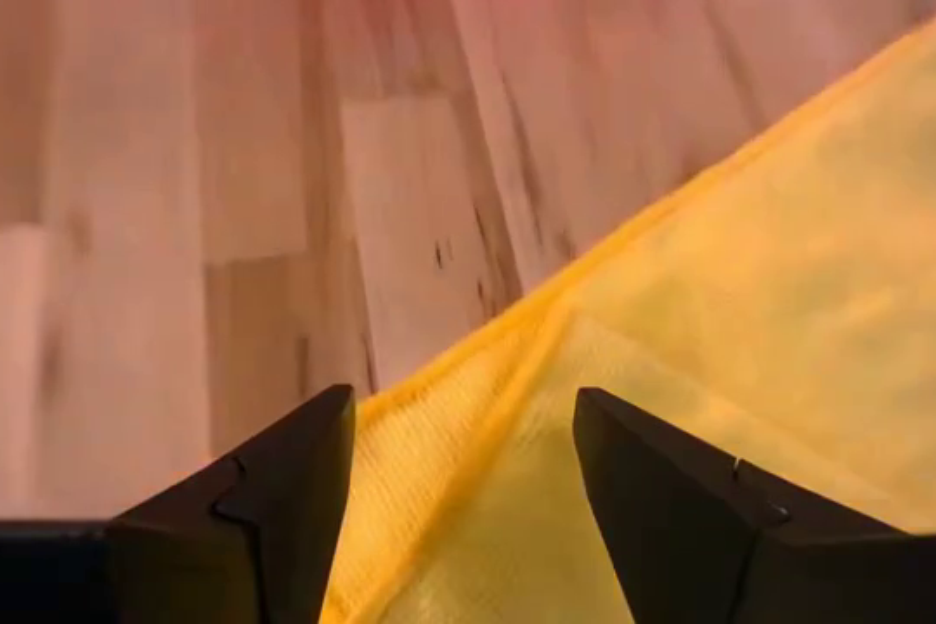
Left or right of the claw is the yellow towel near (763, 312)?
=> The answer is right.
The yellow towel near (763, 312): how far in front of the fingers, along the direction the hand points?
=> 0.052 metres ahead.
